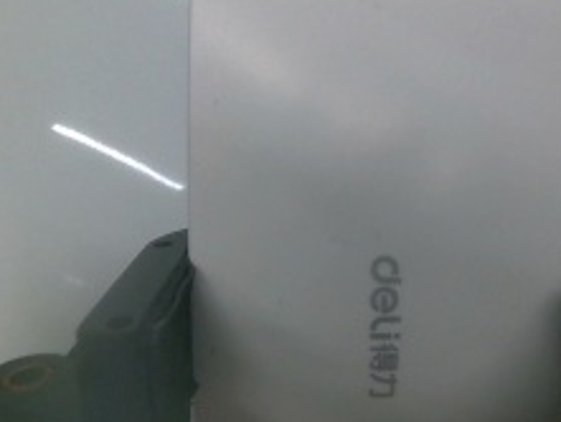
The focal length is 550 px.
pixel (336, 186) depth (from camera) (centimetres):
8.2
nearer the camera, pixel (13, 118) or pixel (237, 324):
pixel (237, 324)
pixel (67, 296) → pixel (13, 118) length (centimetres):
5.8
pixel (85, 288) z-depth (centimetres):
17.3
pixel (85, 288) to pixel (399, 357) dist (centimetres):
11.9
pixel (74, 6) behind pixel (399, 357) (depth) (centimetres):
9.3
